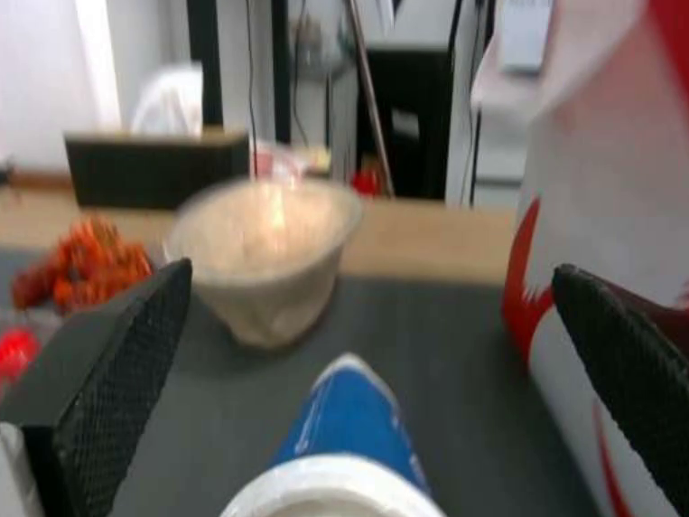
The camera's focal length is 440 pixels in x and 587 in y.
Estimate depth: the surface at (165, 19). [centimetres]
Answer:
76.5 centimetres.
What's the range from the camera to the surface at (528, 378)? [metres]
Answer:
0.319 metres.
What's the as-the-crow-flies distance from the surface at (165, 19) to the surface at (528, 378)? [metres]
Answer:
0.743 metres.
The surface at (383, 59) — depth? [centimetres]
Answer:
261.7 centimetres.
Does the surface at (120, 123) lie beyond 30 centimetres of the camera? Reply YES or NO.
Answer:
YES.
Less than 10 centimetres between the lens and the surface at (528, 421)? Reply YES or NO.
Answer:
NO.
